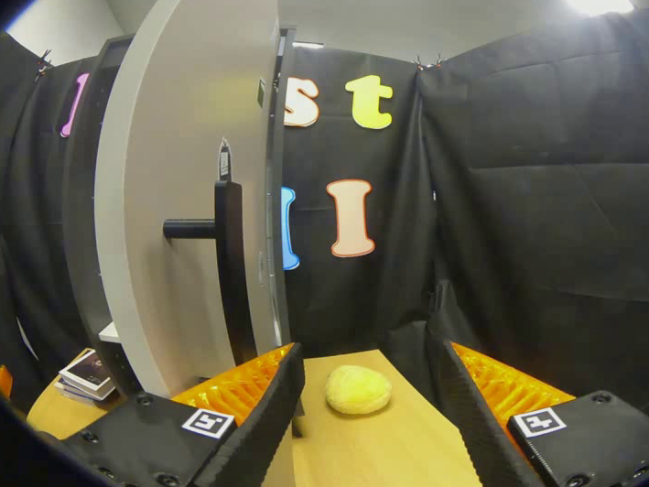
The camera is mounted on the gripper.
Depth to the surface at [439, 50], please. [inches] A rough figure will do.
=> 41 in
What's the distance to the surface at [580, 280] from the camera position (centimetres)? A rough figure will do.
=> 50 cm
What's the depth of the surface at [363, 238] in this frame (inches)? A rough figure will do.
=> 40 in
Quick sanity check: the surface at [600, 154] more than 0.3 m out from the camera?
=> yes
